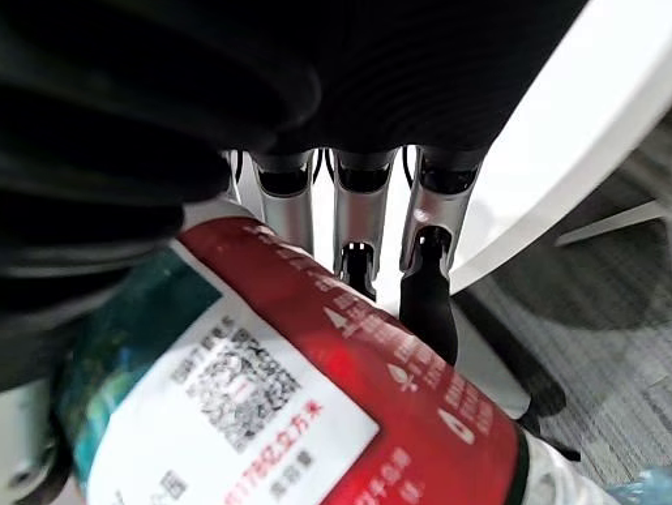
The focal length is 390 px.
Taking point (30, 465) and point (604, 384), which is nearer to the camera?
point (30, 465)

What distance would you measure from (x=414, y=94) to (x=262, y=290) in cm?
4.2

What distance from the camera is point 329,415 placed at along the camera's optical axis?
62mm

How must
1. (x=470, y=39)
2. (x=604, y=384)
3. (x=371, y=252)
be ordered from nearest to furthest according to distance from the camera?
1. (x=470, y=39)
2. (x=371, y=252)
3. (x=604, y=384)

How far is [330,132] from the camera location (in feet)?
0.234

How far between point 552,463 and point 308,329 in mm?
52

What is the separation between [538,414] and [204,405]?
838 mm

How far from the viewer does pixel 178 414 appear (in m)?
0.064

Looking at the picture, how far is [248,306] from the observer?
0.237 feet

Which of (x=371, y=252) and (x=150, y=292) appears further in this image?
(x=371, y=252)

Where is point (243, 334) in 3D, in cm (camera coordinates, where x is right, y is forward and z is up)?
(-1.6, 6.9, -1.5)

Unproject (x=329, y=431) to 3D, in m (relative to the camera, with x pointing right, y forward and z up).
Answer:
(-0.001, 0.060, -0.028)

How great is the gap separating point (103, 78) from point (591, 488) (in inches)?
4.10

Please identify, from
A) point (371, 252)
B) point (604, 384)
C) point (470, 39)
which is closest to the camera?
point (470, 39)

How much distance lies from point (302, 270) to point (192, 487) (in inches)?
1.67

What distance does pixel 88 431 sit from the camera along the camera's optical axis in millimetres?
68

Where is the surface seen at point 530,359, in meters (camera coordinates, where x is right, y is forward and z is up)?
(0.388, 0.779, -0.215)

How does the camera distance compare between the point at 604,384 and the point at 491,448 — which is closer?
the point at 491,448

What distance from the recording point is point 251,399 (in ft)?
0.206

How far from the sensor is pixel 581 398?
0.680 m

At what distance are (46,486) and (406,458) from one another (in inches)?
2.89

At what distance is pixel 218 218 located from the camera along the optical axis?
8.4 cm

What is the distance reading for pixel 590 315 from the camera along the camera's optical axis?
70.6cm
